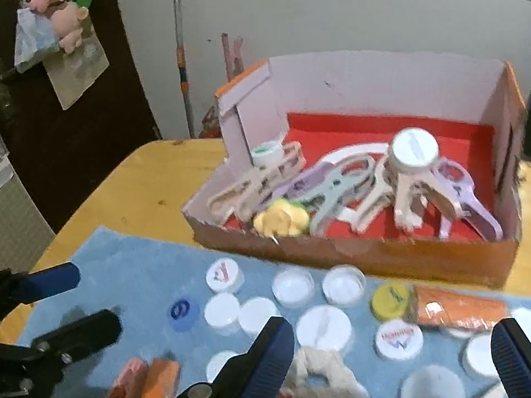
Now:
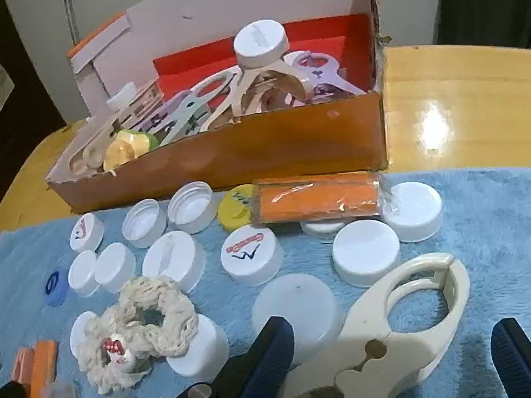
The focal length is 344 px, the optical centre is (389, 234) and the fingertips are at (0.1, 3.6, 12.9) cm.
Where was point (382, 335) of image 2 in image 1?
out of view
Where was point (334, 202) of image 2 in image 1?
[473, 318]
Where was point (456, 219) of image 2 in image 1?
out of view
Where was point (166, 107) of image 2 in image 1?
[309, 175]
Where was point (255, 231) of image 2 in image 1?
[407, 326]
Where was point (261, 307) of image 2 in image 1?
[410, 388]
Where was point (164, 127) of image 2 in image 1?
[313, 199]
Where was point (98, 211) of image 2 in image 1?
[234, 255]
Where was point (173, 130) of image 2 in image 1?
[323, 207]
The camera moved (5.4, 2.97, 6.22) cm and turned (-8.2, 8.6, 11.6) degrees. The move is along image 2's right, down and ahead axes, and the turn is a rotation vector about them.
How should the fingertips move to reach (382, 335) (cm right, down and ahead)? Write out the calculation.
Match in image 1: out of view, so can't triangulate
Estimated depth ~ 11.9 cm
Right of the camera = (x - centre x) * depth / focal length = (382 - 389) * 11.9 / 344 = -0.2 cm
Down from the camera = (y - centre y) * depth / focal length = (335 - 234) * 11.9 / 344 = 3.5 cm
Offset = (right, down, depth) - fingertips = (-0.2, 3.5, 11.9) - (0.1, 3.6, 12.9) = (-0.3, -0.1, -1.0) cm
Between the fingers? yes
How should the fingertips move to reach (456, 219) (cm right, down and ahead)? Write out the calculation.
Match in image 1: out of view, so can't triangulate
Estimated depth ~ 17.5 cm
Right of the camera = (x - centre x) * depth / focal length = (456 - 389) * 17.5 / 344 = 3.4 cm
Down from the camera = (y - centre y) * depth / focal length = (219 - 234) * 17.5 / 344 = -0.8 cm
Offset = (right, down, depth) - fingertips = (3.4, -0.8, 17.5) - (0.1, 3.6, 12.9) = (3.3, -4.4, 4.6) cm
Between the fingers? no
